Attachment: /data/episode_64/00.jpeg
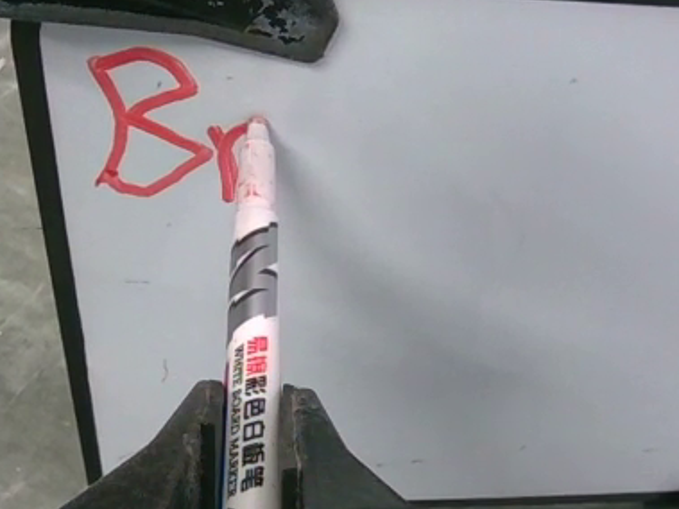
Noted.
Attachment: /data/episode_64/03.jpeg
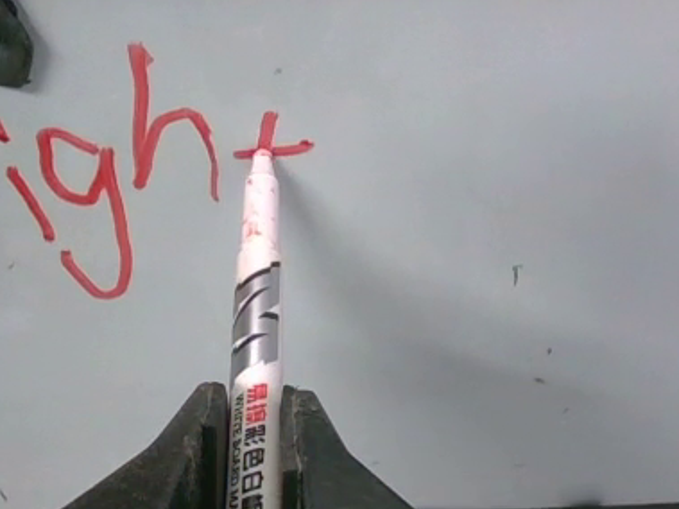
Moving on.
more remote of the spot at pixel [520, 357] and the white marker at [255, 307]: the spot at pixel [520, 357]
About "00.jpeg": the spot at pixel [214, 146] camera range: 18.2 cm
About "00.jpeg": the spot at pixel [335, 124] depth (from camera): 18.2 cm
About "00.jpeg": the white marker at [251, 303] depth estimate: 14.8 cm
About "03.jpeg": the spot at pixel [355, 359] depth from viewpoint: 23.1 cm
